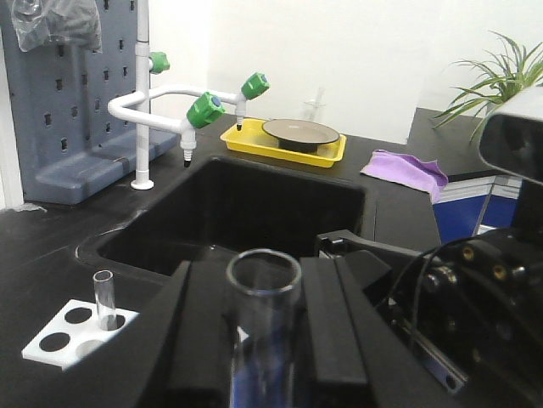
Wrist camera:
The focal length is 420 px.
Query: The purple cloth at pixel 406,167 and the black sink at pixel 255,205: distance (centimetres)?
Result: 41.6 centimetres.
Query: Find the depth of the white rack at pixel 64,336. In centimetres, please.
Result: 37.2 centimetres.
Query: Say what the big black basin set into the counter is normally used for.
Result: washing things and draining water
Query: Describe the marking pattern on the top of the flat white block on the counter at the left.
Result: round dark holes
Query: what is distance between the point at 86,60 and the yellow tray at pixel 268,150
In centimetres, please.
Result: 48.8 centimetres.
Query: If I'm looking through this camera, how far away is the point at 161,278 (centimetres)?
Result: 60.5 centimetres.
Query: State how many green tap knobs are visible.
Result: three
